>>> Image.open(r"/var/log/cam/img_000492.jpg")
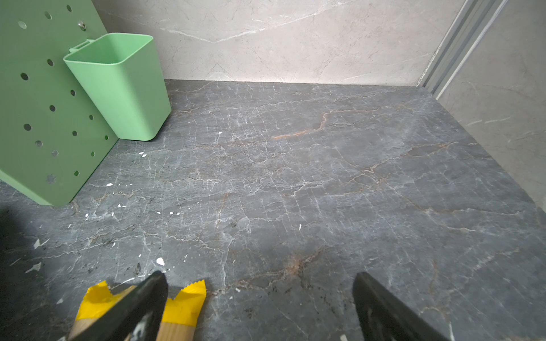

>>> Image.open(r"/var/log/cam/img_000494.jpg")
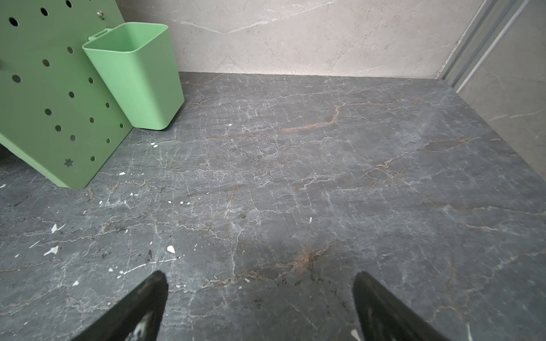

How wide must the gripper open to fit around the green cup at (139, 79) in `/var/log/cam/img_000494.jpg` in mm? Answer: 89
